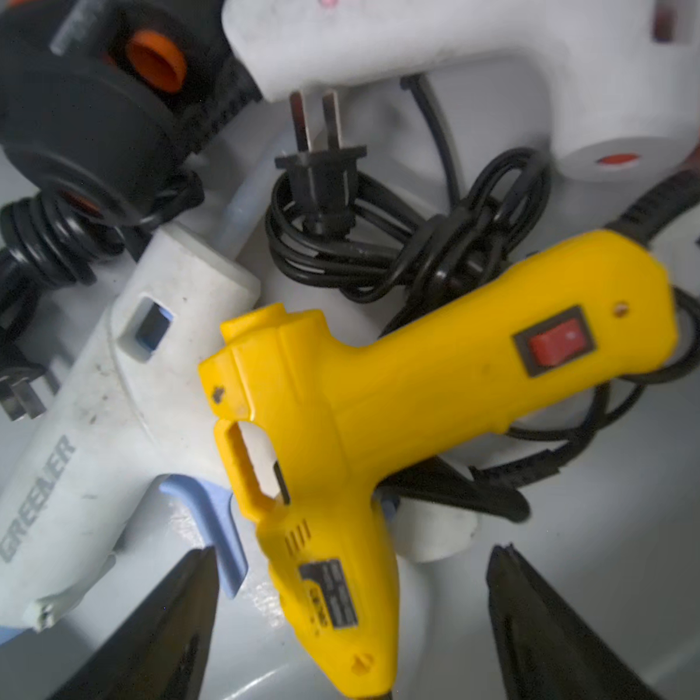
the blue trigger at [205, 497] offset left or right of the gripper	Left: 5.3 cm.
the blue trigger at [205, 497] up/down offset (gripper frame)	Down: 2.2 cm.
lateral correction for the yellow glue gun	Right.
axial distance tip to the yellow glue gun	1.6 cm.
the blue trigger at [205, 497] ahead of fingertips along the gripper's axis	4.1 cm.
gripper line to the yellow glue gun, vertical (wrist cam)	Up: 5.4 cm.
